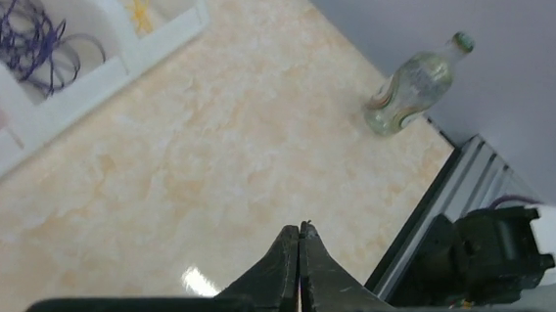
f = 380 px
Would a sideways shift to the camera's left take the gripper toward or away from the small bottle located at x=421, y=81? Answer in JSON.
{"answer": "away from"}
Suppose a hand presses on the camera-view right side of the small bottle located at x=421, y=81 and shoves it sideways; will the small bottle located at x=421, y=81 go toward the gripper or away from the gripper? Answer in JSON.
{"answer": "toward the gripper"}
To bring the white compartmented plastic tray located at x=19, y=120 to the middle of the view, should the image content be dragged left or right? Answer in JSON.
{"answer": "right"}
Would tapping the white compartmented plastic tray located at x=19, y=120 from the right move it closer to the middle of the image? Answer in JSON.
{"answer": "no"}
